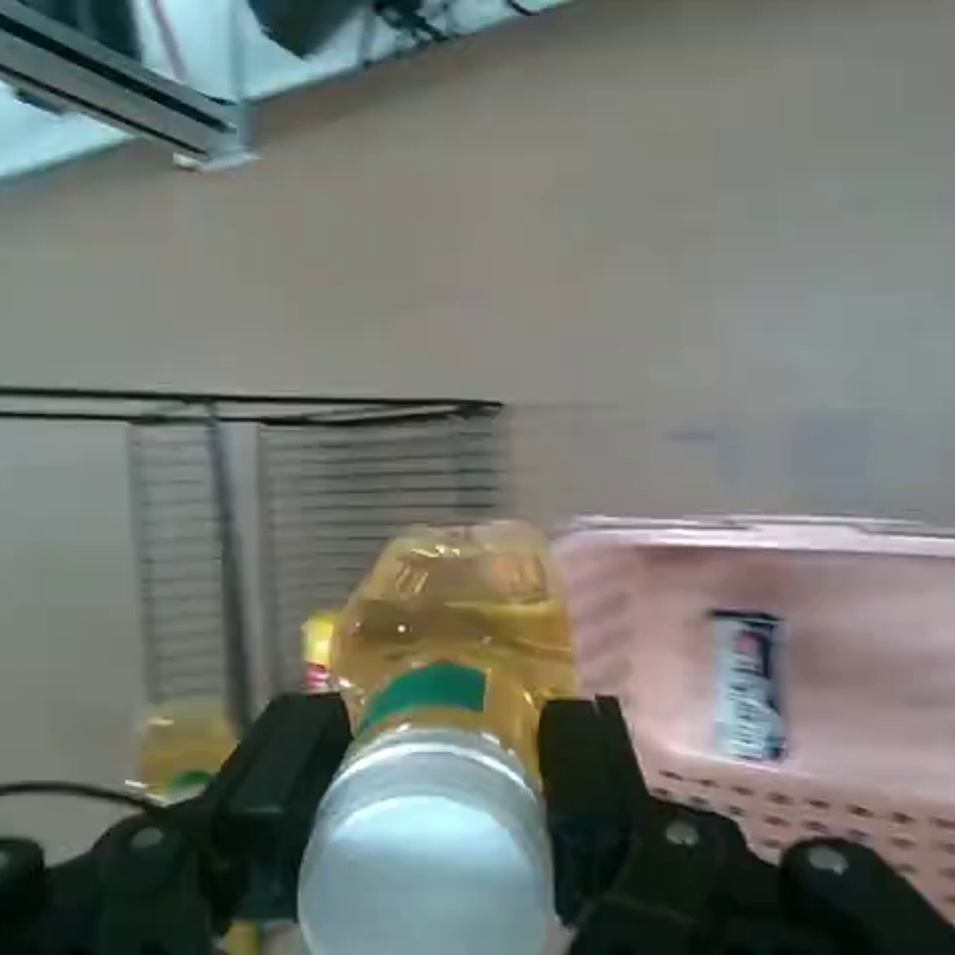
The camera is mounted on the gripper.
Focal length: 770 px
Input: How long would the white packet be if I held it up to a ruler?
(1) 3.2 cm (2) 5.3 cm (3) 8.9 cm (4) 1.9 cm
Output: (3) 8.9 cm
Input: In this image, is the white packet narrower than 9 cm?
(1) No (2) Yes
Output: (2) Yes
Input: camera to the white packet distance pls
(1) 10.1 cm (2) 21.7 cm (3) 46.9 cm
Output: (3) 46.9 cm
